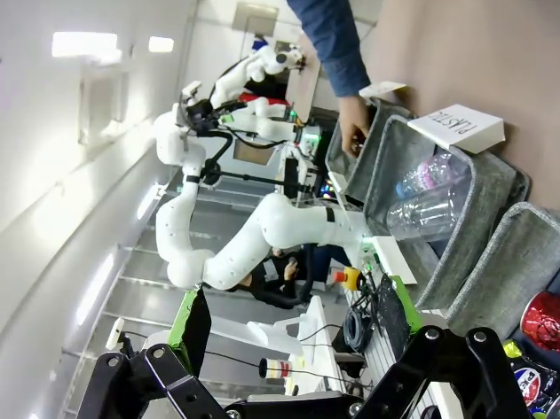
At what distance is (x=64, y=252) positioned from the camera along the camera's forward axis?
2.464 metres

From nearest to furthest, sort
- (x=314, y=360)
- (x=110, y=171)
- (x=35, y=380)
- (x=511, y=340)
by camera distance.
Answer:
(x=511, y=340)
(x=314, y=360)
(x=35, y=380)
(x=110, y=171)

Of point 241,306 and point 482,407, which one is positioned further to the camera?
point 241,306

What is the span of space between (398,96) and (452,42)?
0.726 ft

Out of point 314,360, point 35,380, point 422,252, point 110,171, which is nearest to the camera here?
point 422,252

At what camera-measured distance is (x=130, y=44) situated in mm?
3050

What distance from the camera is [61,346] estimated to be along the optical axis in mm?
2335

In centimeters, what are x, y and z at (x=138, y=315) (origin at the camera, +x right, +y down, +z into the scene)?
(-149.4, 111.3, 306.1)

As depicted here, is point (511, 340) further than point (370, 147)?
No

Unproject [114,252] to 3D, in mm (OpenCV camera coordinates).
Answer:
(-1959, 499, 3489)

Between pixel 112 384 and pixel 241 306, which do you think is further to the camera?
pixel 241 306

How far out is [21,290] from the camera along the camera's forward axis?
183.5 cm

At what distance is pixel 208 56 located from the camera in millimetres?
5035

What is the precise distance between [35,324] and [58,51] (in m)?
2.186

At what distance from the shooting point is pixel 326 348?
102.4cm

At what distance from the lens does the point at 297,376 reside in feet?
4.025

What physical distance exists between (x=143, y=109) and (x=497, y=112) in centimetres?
415.9

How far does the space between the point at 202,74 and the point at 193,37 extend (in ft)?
2.263

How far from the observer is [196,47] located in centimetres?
492.7

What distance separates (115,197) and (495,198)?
12.451 ft

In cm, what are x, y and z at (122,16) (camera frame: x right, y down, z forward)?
(-166.1, -204.4, 270.2)

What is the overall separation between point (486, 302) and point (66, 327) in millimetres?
3257

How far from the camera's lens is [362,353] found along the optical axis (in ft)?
3.214
